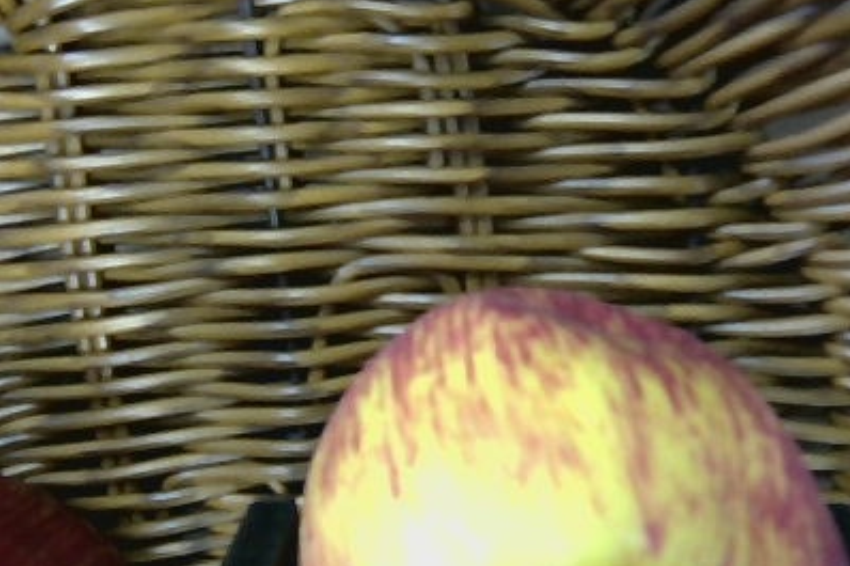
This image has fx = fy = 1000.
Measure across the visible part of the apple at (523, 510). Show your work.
True span: about 6.2 cm
Edge pixels: (304, 510), (827, 510)
Apparent span = 827 - 304 = 523 px
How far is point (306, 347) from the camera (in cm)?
17.7
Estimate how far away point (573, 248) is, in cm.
17.1
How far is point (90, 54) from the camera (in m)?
0.16
